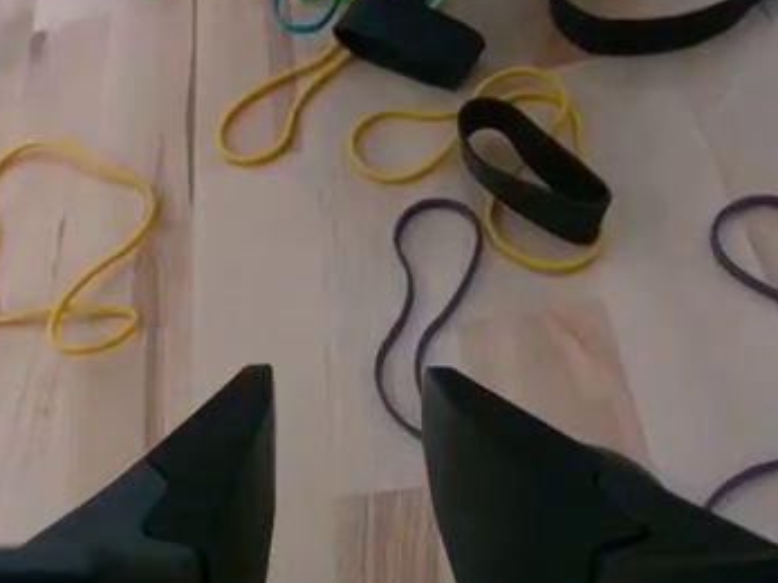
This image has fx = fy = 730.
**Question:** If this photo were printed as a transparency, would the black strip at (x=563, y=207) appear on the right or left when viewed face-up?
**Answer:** right

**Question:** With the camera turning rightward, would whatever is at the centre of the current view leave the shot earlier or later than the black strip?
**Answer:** earlier

